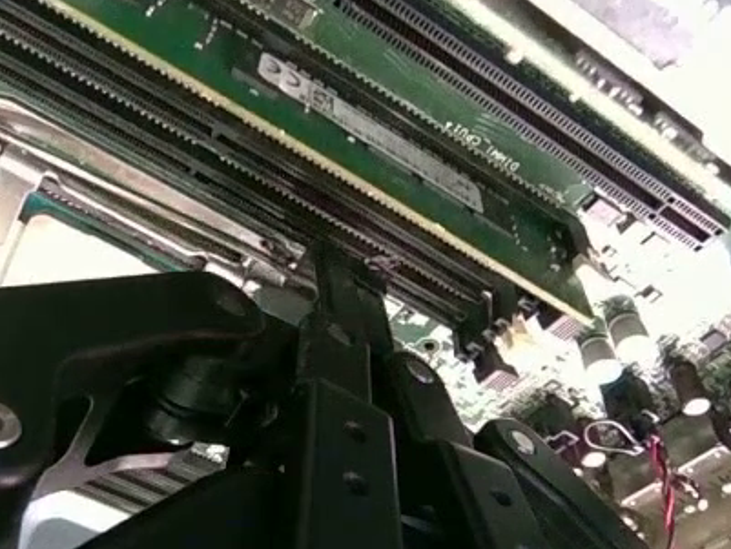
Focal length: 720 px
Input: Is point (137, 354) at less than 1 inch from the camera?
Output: nope
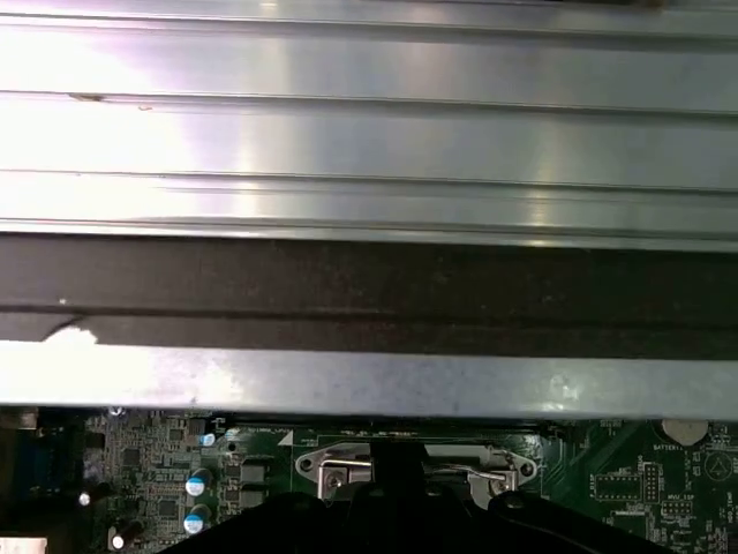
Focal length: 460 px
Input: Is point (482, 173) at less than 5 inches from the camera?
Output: nope
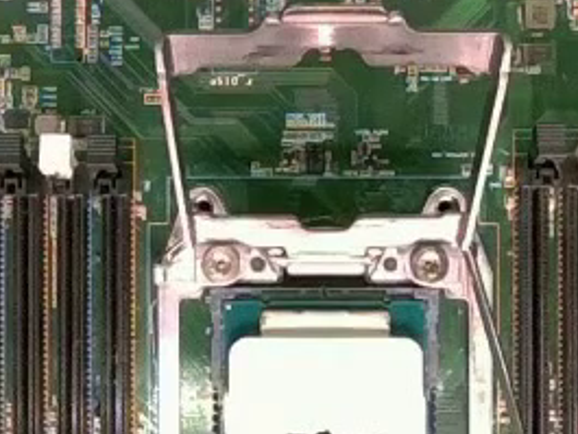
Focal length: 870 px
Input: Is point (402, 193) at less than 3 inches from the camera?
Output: nope
